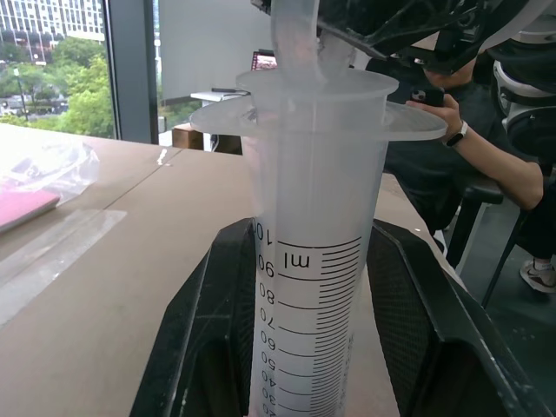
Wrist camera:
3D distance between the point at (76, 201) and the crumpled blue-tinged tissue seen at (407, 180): not visible
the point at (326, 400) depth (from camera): 10 cm
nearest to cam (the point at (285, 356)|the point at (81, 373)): the point at (285, 356)
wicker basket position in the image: no wicker basket visible
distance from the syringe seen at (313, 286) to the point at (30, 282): 27 cm
